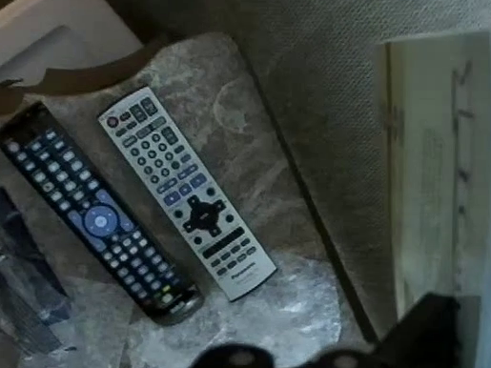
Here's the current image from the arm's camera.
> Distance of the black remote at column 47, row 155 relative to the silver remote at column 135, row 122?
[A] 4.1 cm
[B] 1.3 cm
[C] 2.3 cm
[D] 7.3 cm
[D] 7.3 cm
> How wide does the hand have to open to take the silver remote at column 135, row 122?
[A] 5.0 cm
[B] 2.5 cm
[A] 5.0 cm
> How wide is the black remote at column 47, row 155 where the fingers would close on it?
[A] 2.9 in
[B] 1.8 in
[B] 1.8 in
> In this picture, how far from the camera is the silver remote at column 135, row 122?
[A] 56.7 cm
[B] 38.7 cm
[A] 56.7 cm
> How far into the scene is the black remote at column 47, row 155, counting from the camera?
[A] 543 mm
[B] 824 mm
[A] 543 mm
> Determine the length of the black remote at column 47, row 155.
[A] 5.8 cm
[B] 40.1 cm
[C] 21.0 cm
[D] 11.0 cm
[C] 21.0 cm
